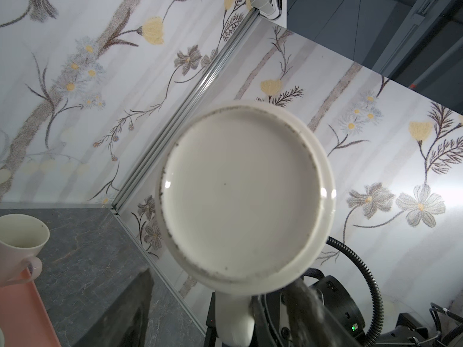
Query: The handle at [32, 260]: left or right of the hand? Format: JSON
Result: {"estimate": "left"}
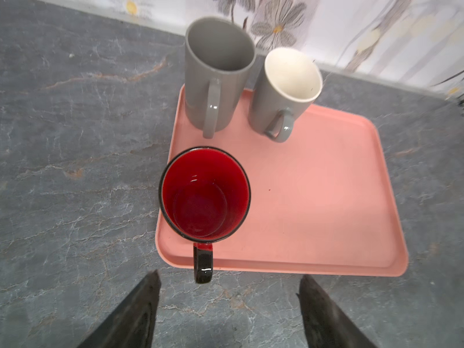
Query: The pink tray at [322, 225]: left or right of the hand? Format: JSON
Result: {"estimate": "right"}
